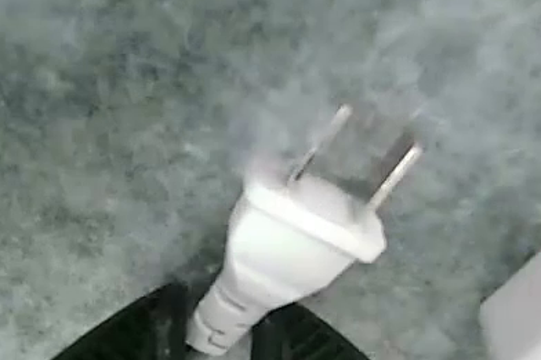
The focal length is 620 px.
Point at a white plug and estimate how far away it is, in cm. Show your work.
Position in the image: (298, 229)
Opposite edges: (252, 163), (328, 284)
Span in the image = √((328 - 252)² + (284 - 163)²) = 143 px
Real span ≈ 2.2 cm
Distance from the camera = focal length × real span / span in the image = 620 × 2.2 / 143 = 9.5 cm
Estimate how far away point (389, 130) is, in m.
0.096
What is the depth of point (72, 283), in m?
0.116
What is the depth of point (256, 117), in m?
0.096
